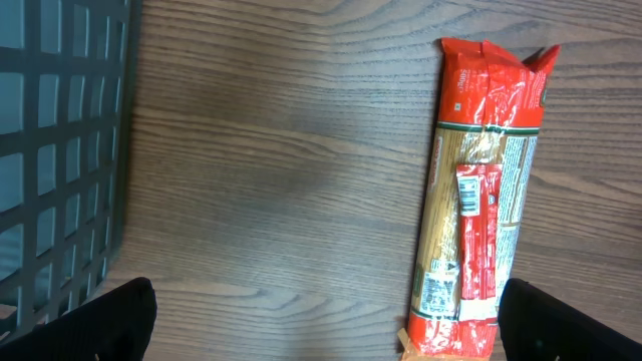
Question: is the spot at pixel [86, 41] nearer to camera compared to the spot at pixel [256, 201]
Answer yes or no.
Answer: yes

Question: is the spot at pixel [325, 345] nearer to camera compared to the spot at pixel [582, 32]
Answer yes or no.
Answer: no

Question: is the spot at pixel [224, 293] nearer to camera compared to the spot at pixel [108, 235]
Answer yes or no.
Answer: no

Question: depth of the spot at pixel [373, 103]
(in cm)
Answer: 28.0 cm

